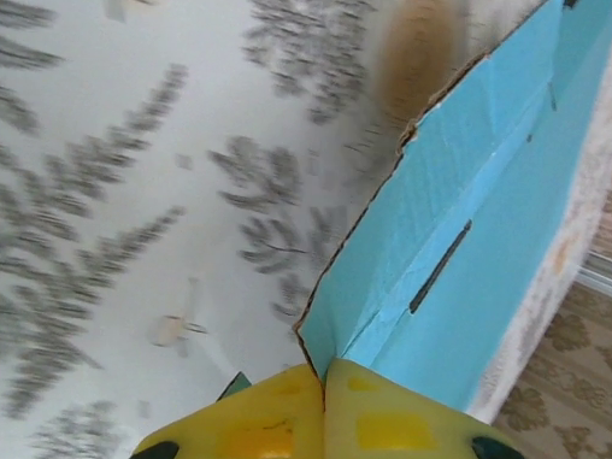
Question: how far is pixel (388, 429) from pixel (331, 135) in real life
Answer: 78 millimeters

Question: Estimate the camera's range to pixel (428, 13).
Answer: 137 millimeters

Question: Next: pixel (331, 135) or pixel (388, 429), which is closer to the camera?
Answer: pixel (388, 429)

